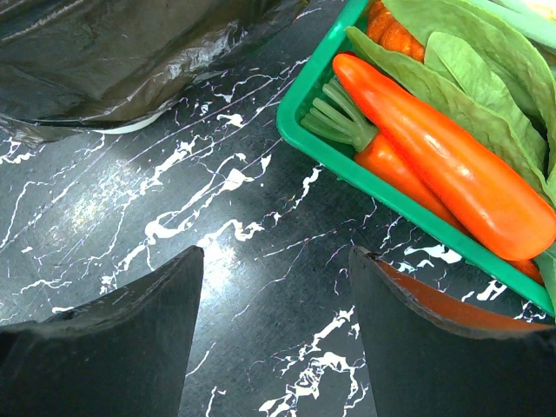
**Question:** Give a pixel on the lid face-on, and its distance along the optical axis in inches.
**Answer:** I don't see the lid face-on anywhere in the frame.

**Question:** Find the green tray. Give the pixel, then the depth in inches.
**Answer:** (373, 187), 8.6 inches

